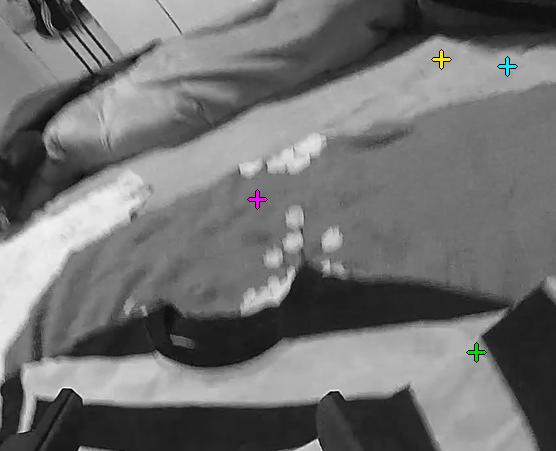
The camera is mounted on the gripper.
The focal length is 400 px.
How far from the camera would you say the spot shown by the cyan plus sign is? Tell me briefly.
Estimated at 42.3 centimetres.

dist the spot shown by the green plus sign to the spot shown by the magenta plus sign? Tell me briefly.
Straight line: 25.6 centimetres.

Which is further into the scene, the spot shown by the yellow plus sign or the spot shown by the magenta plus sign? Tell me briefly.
It's the spot shown by the yellow plus sign.

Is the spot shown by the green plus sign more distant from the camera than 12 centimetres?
yes

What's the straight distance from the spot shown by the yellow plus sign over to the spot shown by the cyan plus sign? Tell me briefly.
roughly 11.3 centimetres

